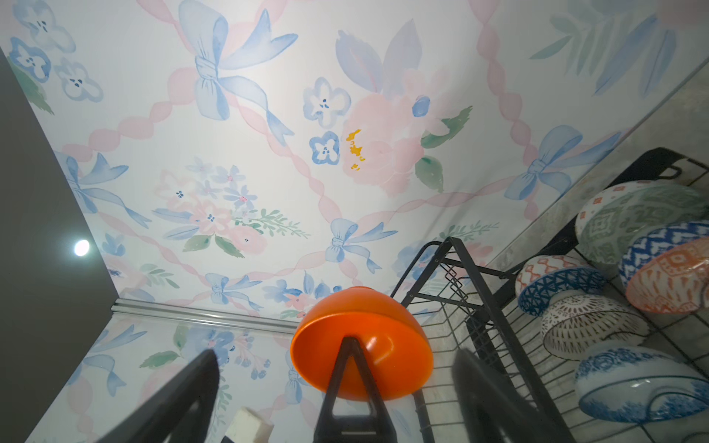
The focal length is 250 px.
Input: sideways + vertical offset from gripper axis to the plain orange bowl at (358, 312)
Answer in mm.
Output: It's 19 millimeters to the right and 56 millimeters down.
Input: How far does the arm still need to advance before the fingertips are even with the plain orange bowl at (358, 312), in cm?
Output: 7.9 centimeters more.
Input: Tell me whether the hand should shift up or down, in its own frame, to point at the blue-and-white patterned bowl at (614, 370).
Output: The gripper should go down.
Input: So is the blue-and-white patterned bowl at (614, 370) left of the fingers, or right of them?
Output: Right, that's it.
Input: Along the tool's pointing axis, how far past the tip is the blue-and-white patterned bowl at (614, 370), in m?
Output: Around 0.111 meters to go.
